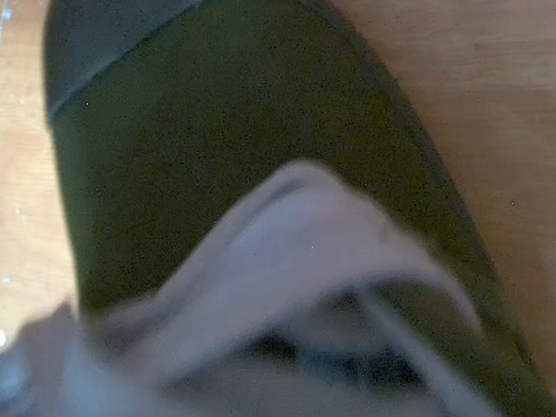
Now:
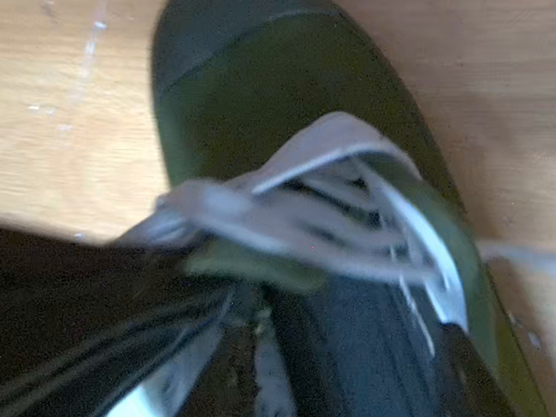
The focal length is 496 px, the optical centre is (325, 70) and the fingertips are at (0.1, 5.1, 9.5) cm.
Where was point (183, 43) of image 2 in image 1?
[79, 42]
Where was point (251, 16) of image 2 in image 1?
out of view
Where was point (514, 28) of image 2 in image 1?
out of view
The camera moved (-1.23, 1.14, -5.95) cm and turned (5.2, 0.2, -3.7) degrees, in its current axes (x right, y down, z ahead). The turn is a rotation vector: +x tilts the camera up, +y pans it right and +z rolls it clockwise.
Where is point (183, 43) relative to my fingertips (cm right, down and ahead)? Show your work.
Same point in image 1: (79, 42)
Lens distortion: small
Corrected for the turn = (79, 42) rotated by (-5.2, -0.2, 3.7) degrees = (78, 71)
Disparity in x = 78 - 183 = -105 px
Pixels from centre = 78 - 325 = -247 px
Depth = (focal length * move right - pixels from centre * move ahead) / disparity = (496 * (-1.23) - (-247) * (-5.95)) / (-105) = (-610.08 - 1469.65) / (-105) = -2079.73 / (-105) = 19.8 cm
Right of the camera = (x - centre x) * depth / focal length = (183 - 325) * 19.8 / 496 = -5.7 cm
Down from the camera = (y - centre y) * depth / focal length = (43 - 70) * 19.8 / 496 = -1.1 cm
Offset = (right, down, depth) - fingertips = (-5.7, -1.1, 19.8) - (0.1, 5.1, 9.5) = (-5.8, -6.2, 10.3) cm
Between the fingers? no
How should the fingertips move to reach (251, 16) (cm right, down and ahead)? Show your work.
Same point in image 1: out of view, so can't triangulate
Depth by eye: about 19.0 cm
Right of the camera: about -2.9 cm
Down from the camera: about -1.9 cm
Offset = (right, down, depth) - fingertips = (-2.9, -1.9, 19.0) - (0.1, 5.1, 9.5) = (-3.0, -7.0, 9.5) cm
Between the fingers? no
